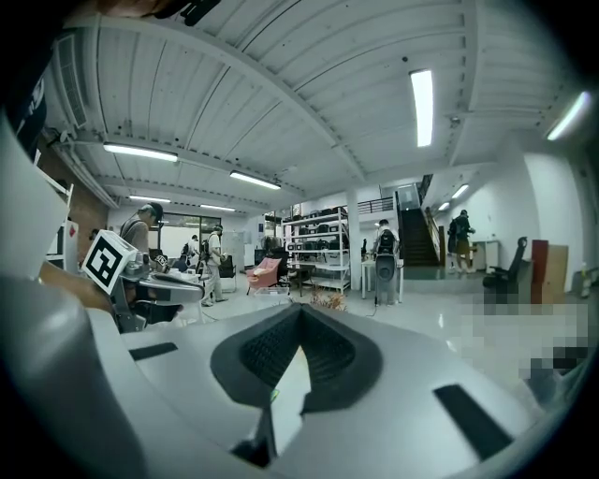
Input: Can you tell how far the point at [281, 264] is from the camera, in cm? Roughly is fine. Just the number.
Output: 339
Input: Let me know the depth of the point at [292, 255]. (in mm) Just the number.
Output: 3919
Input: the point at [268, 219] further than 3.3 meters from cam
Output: yes
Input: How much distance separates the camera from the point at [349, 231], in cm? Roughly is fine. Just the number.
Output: 333
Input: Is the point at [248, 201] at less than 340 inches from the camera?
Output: yes
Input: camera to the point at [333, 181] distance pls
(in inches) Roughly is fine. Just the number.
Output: 141
